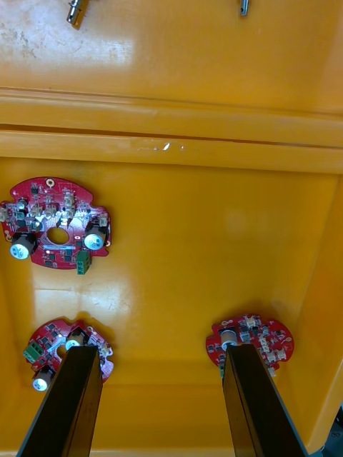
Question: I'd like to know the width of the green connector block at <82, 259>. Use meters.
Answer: 0.013 metres

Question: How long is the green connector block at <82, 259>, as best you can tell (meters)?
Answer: 0.020 metres

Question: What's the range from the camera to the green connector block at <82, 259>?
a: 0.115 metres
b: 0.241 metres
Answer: b

